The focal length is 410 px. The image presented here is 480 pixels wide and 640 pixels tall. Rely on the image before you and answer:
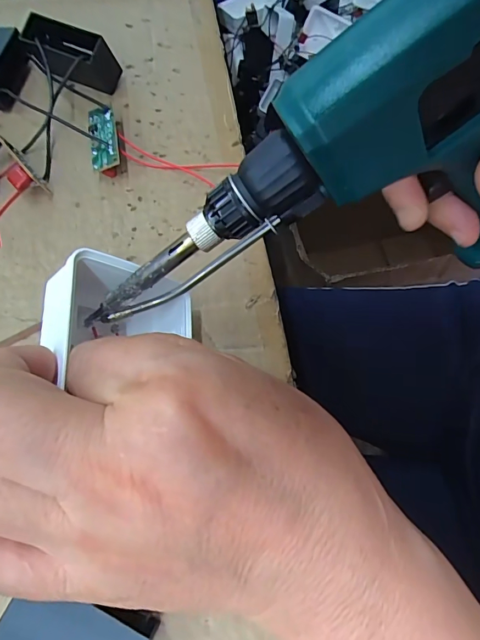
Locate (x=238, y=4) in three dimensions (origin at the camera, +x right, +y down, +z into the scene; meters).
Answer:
(-0.002, -0.482, 0.630)

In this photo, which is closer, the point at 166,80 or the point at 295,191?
the point at 295,191

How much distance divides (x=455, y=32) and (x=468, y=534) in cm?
35.4

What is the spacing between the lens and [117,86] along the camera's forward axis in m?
0.257

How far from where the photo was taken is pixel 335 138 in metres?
0.116

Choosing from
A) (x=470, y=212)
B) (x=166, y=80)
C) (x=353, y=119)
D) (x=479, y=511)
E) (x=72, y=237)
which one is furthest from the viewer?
(x=479, y=511)

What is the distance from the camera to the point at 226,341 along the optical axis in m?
0.194

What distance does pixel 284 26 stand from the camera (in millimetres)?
573

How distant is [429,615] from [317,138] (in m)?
0.132

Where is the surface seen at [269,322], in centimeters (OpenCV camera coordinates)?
(1.4, 0.1, 19.8)

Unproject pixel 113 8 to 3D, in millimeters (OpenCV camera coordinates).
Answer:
(-87, -215, 284)

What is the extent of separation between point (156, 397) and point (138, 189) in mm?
164

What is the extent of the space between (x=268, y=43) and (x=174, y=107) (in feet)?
1.448

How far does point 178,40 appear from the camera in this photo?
0.274 metres

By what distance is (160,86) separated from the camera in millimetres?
259

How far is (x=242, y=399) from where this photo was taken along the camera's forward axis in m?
0.102

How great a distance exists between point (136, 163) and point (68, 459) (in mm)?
185

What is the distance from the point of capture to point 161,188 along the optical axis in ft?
0.748

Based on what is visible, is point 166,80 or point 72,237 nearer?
point 72,237

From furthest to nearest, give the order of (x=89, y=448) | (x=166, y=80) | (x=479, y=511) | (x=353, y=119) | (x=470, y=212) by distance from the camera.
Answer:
(x=479, y=511)
(x=166, y=80)
(x=470, y=212)
(x=353, y=119)
(x=89, y=448)

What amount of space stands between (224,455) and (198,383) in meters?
0.018

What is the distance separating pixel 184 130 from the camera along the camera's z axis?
0.801 ft

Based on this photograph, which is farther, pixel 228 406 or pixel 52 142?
pixel 52 142
